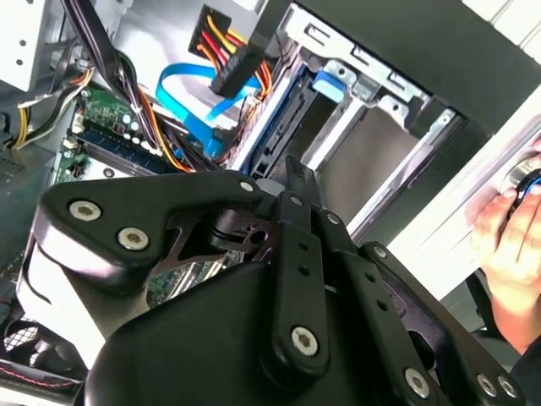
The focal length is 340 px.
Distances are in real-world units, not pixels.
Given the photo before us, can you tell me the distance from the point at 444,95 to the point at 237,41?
103 millimetres

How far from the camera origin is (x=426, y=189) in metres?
0.186

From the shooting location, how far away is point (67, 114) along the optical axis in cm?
33.1

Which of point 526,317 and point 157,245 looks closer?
point 157,245

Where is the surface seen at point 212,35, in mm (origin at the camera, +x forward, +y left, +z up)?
(160, 27, 79)

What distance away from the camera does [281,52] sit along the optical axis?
22.6cm

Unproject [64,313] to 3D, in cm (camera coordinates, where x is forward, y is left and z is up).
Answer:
(7.2, 4.5, -2.5)

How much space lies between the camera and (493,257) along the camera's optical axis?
1.275 feet

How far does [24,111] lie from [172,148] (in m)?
0.136

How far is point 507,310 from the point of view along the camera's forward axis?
46.4 cm

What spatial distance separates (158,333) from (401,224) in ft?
0.553

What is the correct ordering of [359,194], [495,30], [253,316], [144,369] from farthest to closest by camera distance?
[359,194]
[495,30]
[253,316]
[144,369]

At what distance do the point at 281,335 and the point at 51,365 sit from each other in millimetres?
359

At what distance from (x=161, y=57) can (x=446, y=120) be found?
259 millimetres

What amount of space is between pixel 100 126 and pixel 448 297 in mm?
1792

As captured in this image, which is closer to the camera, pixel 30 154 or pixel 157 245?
pixel 157 245

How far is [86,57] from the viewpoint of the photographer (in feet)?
0.888

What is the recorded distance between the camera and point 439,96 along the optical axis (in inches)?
6.29

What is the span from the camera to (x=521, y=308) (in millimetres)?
440

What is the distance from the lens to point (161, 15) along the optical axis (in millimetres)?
296

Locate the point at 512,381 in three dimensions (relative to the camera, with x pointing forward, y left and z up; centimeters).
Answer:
(8.8, -6.4, -4.8)

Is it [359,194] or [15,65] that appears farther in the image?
[359,194]

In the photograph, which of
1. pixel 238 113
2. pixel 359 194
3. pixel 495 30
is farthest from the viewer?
pixel 238 113
